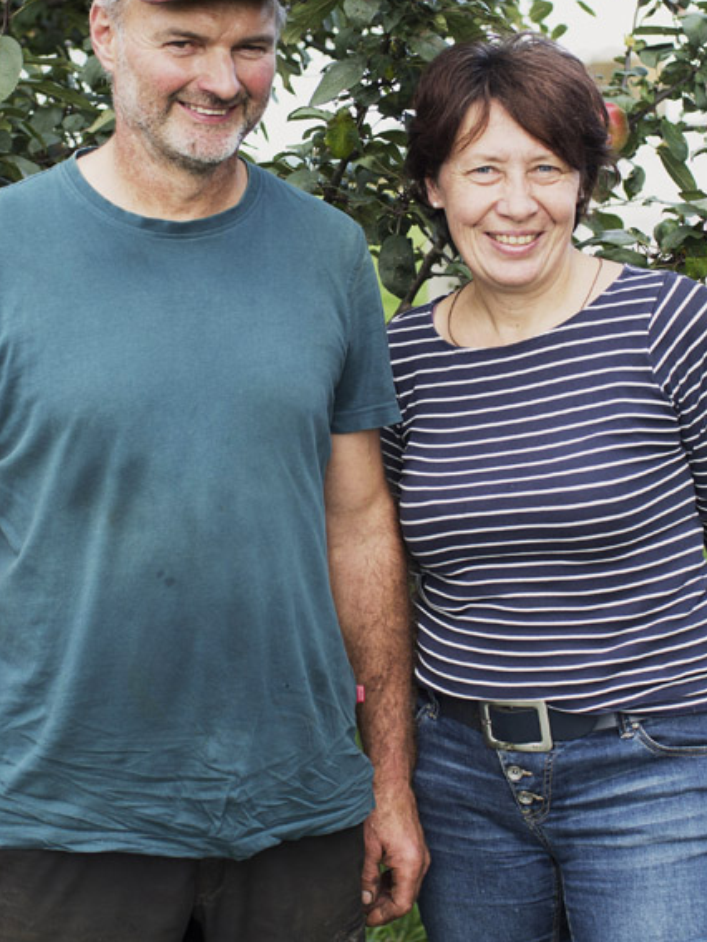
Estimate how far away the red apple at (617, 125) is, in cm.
223.2
